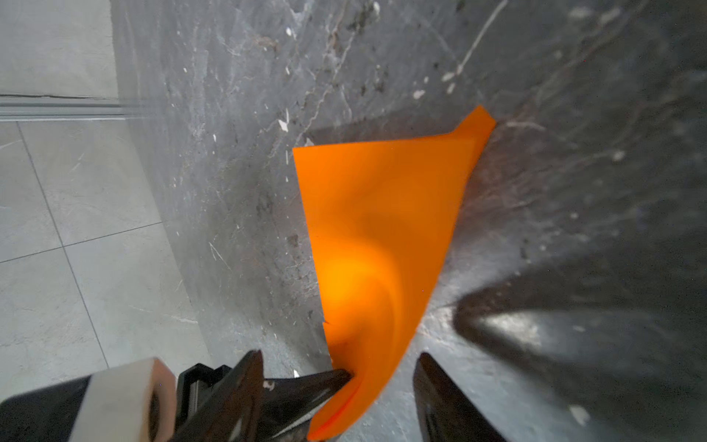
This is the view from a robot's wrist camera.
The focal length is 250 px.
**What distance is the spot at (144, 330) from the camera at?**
59.5 cm

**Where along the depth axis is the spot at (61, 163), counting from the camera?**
55.5 cm

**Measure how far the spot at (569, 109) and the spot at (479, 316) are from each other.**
6.6 cm

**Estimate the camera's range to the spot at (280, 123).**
14.6 cm

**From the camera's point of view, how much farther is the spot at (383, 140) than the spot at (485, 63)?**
3.0 cm

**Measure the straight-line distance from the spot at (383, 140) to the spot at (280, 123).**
7.3 cm

